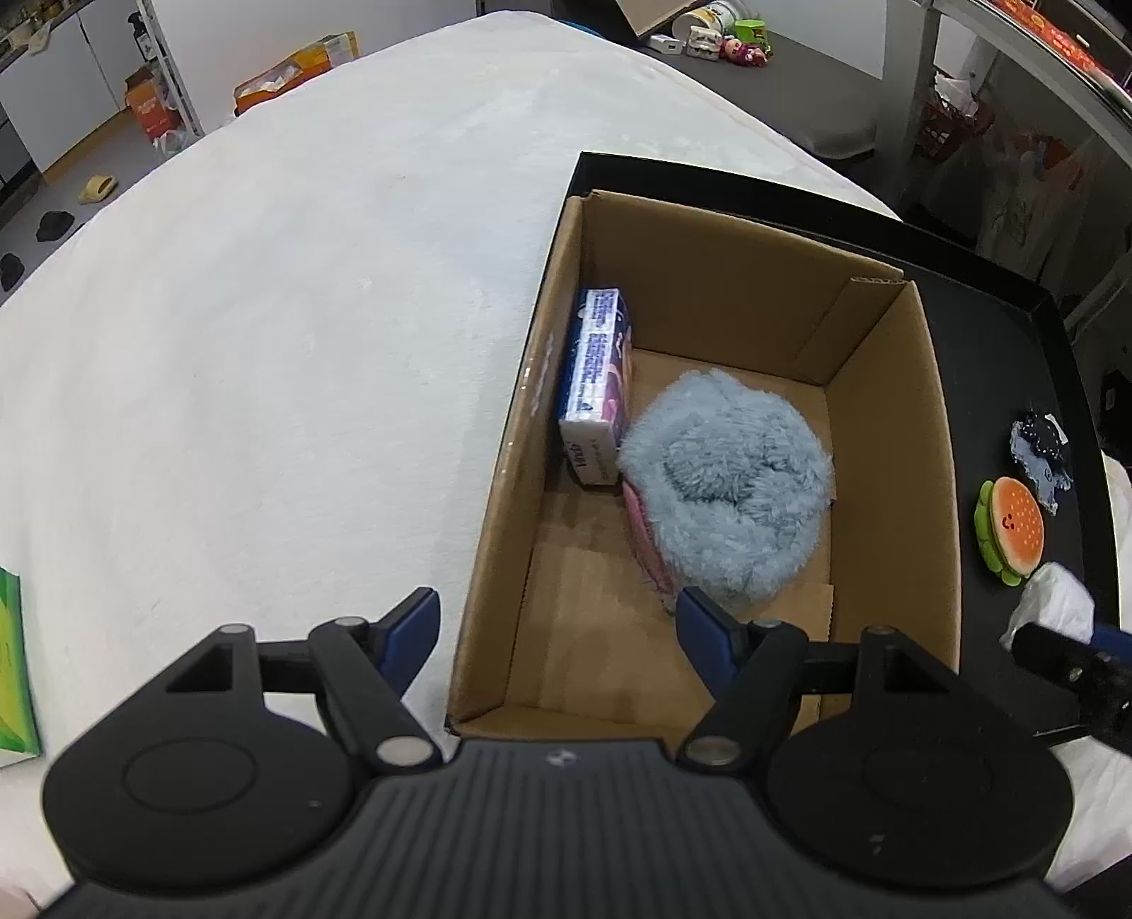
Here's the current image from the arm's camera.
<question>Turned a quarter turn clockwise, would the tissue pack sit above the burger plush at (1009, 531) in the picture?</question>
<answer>Yes</answer>
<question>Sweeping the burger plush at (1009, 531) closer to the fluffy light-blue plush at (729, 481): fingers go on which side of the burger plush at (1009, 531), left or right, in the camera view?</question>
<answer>Right</answer>
